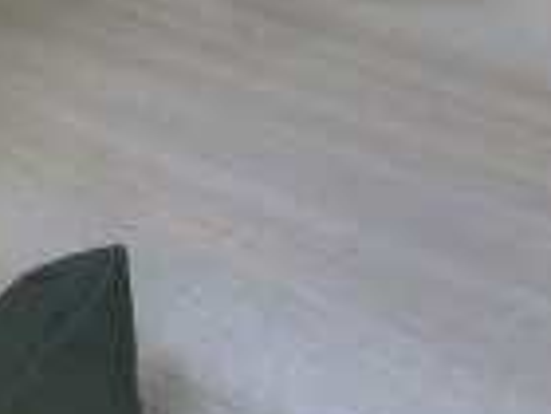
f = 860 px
### The point at (399, 341) — depth (centimeters)?
The point at (399, 341) sits about 11.0 cm away.

### Tell me the distance between the camera and the point at (308, 210). (in centimeters)
12.2 cm, roughly.

### Kindly provide the distance between the point at (308, 210) and the point at (387, 254). (in centimeters)
~1.3 cm

### Taking 28 cm as the threshold, is the point at (387, 254) beyond it from the camera?
Nope.

